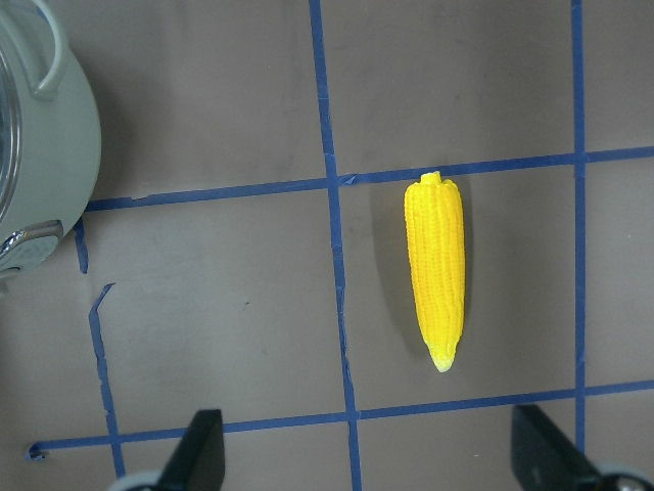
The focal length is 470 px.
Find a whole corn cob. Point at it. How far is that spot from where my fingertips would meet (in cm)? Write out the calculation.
Where the fingertips would meet: at (364, 418), depth ≈ 16.0 cm
Whole corn cob: at (432, 199), depth ≈ 41.0 cm
Ahead = object depth - fingertip depth = 41.0 - 16.0 = 25.0 cm
Right of the fingertips ≈ 7.8 cm
Down from the fingertips ≈ -9.9 cm
Total distance = sqrt(ahead^2 + right^2 + down^2) = sqrt(25.0^2 + 7.8^2 + (-9.9)^2) = 28.0 cm
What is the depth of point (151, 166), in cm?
44.4
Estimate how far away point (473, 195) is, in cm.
45.5
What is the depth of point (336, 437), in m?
0.493
